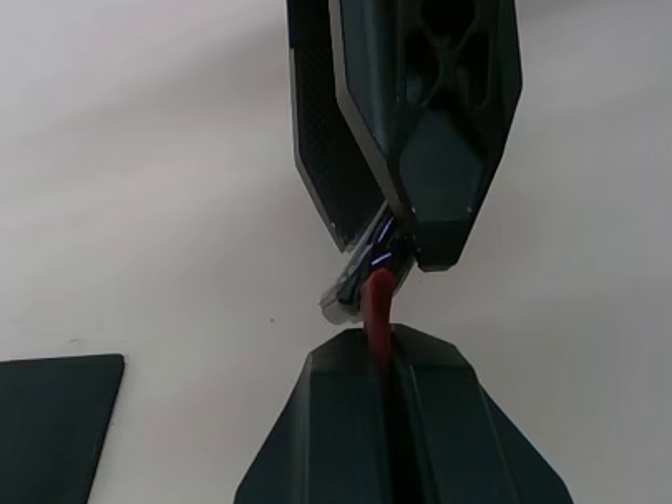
Query: Give a pixel on a dark red strap, and its distance along the optical axis in cm.
Result: x=377, y=310, 8.7 cm
Query: The spot at pixel x=380, y=281 — depth?
Result: ~9.3 cm
